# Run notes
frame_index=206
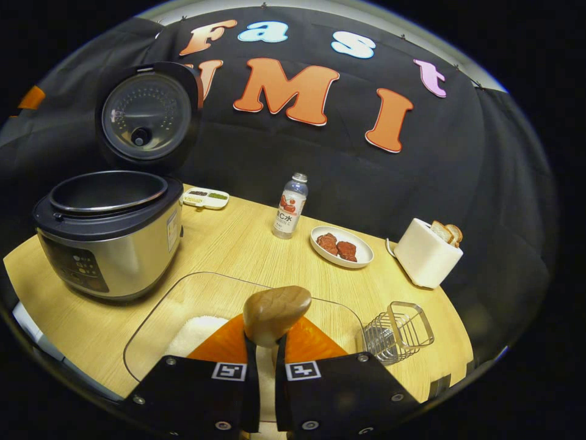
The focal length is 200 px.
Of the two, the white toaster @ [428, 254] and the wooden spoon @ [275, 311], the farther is the white toaster.
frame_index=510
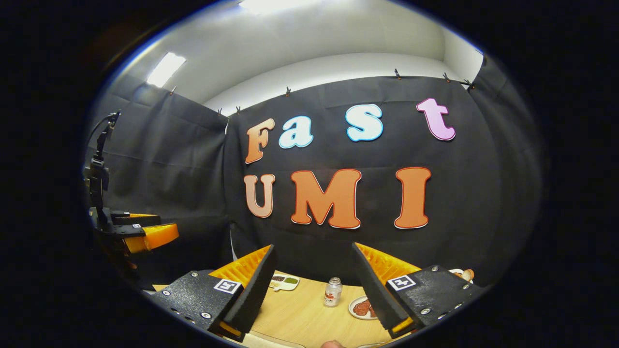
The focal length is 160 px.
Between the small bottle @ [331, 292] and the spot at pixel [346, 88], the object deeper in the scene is the spot at pixel [346, 88].
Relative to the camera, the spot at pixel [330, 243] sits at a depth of 69cm.
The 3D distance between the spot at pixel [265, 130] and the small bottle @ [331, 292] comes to 107cm.
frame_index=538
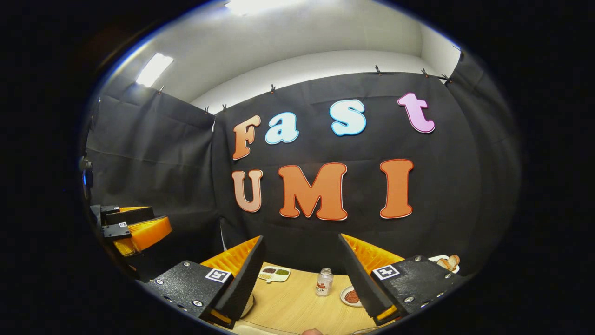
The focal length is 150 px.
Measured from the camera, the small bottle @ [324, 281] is 38cm away.
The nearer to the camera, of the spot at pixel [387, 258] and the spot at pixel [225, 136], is the spot at pixel [387, 258].
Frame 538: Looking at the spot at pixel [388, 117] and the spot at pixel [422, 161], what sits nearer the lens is the spot at pixel [422, 161].
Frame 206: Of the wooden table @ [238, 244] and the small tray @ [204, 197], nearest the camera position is the wooden table.
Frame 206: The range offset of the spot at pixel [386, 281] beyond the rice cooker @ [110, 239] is 32cm.
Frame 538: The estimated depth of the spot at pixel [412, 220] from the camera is 51cm.
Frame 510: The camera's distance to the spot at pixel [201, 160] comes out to 95cm.
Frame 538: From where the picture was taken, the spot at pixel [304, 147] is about 78cm away.
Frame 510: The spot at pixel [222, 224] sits 100cm from the camera.
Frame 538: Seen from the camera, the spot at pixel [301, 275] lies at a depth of 59cm.
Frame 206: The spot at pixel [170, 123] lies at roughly 23cm from the camera.
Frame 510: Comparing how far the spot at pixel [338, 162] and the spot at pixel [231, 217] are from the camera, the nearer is the spot at pixel [338, 162].
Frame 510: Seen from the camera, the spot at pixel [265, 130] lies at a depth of 97cm.
